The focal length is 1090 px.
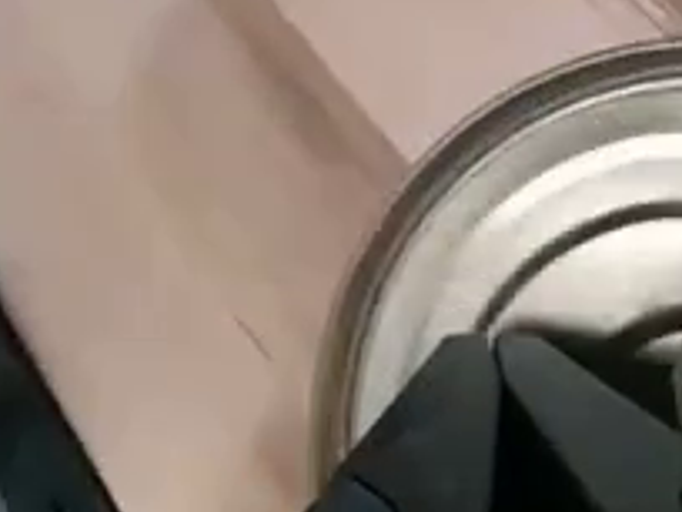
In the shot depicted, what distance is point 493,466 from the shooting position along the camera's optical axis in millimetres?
78

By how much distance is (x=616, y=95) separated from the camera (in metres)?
0.132

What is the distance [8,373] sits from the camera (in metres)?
0.220

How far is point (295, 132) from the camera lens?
0.588 feet

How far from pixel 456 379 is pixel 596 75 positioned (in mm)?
57

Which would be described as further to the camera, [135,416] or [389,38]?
[135,416]

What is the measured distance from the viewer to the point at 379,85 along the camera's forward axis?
0.168 meters

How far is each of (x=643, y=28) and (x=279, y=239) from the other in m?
0.071

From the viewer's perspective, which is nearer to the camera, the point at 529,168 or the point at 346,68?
the point at 529,168

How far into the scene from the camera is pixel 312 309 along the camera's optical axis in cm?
17.9

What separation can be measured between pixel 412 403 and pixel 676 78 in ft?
0.207

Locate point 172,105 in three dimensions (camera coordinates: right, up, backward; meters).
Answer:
(-0.030, 0.027, -0.198)

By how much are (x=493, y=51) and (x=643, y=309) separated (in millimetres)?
44

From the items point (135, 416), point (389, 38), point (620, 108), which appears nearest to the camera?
point (620, 108)

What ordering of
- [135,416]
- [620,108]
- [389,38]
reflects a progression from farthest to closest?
[135,416]
[389,38]
[620,108]

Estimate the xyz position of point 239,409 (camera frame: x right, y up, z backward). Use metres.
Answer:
(-0.017, -0.026, -0.190)

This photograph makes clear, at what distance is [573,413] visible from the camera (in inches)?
3.35

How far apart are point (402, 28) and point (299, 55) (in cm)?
2.1

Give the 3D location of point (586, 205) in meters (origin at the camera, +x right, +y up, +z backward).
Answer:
(0.032, 0.006, -0.137)

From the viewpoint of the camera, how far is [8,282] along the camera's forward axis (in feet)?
0.758

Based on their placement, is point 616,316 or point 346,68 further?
point 346,68

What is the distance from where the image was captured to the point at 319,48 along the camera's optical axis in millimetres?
175

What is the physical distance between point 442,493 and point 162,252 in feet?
0.446
